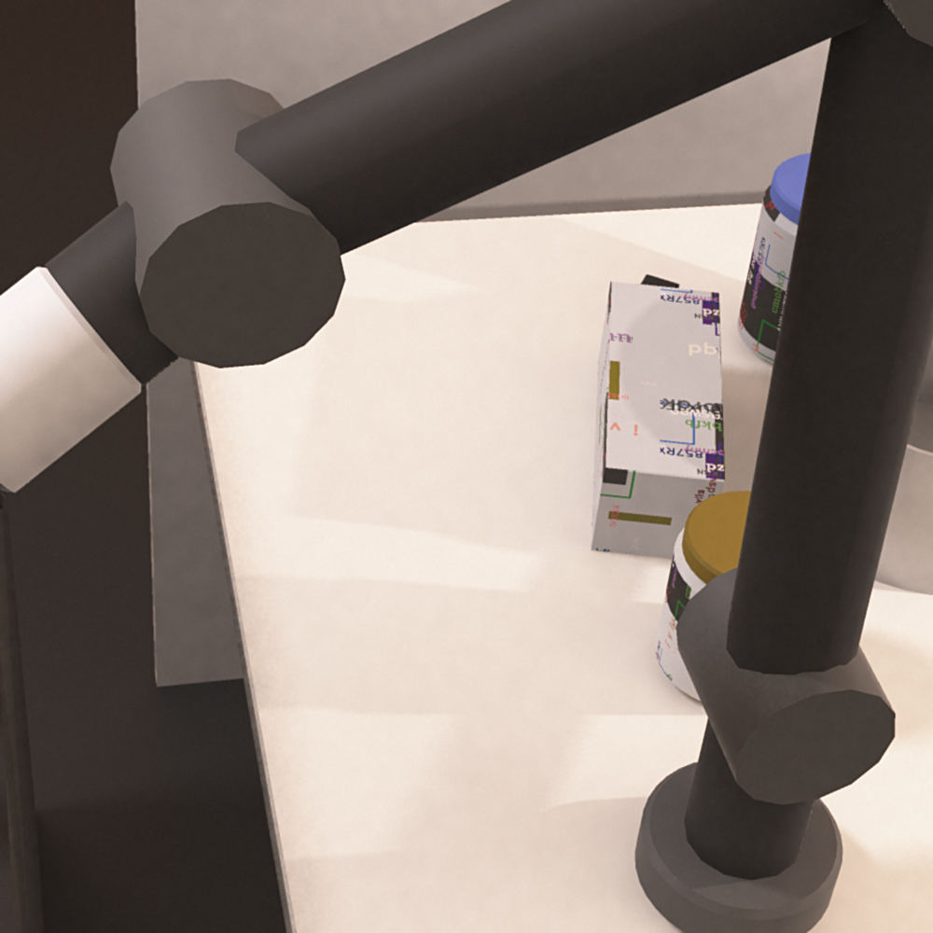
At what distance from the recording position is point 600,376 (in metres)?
1.458

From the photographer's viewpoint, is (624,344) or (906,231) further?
(624,344)

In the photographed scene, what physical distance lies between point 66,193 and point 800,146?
1.226 meters

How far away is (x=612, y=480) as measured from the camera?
1.317m

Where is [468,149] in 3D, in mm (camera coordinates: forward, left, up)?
(824, -1, 124)

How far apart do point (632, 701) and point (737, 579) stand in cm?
25.8

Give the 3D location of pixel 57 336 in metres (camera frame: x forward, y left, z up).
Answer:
(0.853, 0.165, 0.053)

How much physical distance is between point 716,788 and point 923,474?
0.292m

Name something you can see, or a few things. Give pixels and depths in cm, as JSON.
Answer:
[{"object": "box", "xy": [656, 416], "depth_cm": 135.2}]

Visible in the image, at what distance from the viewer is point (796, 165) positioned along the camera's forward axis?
1467mm

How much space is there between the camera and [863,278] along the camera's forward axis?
2.823 ft

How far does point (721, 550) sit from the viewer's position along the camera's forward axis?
1214 mm

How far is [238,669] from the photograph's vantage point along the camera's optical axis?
2137 mm

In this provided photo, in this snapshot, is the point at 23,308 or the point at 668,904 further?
the point at 668,904

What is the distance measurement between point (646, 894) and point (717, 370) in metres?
0.387

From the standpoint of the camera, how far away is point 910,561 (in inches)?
52.65

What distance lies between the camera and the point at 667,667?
1.270 m

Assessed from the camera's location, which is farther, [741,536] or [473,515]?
[473,515]
